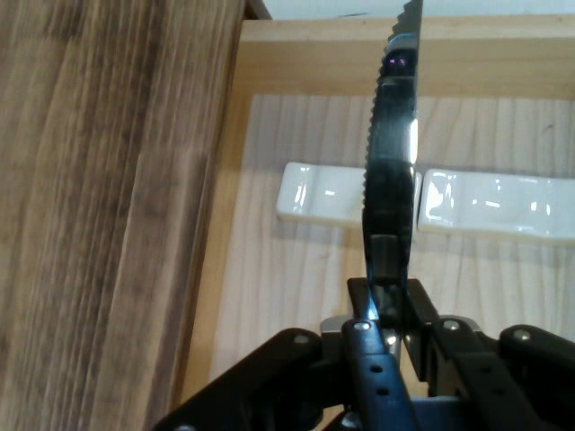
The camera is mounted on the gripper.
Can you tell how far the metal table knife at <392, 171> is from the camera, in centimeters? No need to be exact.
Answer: 16
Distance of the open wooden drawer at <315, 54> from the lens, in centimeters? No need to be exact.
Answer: 38
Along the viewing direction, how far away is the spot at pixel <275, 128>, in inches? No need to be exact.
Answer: 18
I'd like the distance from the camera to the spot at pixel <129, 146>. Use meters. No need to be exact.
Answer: 0.36
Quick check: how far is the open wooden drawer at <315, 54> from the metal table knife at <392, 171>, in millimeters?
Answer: 239
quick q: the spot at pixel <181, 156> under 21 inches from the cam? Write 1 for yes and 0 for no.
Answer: 1
